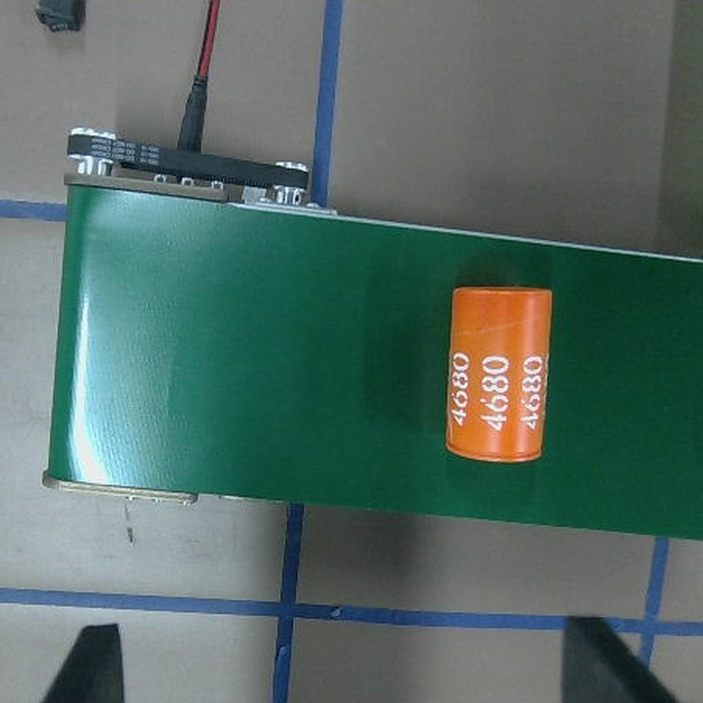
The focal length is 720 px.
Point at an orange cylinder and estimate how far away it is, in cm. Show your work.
Location: (499, 342)
Opposite edges: (492, 459), (503, 288)
Size in pixels = √((503 − 492)² + (459 − 288)²) = 171 px
True size ≈ 7.7 cm
Depth = focal length × true size ÷ size in pixels = 720 × 7.7 ÷ 171 = 32.4 cm
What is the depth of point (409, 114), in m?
0.424
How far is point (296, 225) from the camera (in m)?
0.359
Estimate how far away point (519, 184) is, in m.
0.433
